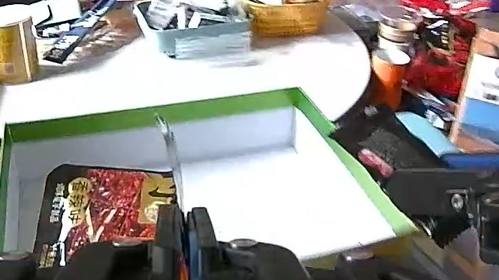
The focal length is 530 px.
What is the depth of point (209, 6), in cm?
93.5
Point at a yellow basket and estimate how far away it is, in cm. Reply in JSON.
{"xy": [286, 10], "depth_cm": 96.5}
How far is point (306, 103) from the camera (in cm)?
47.9
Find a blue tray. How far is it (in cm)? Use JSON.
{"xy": [198, 38], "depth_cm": 88.7}
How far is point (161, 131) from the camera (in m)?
0.48
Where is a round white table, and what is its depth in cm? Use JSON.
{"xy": [247, 62], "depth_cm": 90.6}
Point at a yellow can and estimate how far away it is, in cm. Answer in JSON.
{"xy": [12, 52], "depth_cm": 84.2}
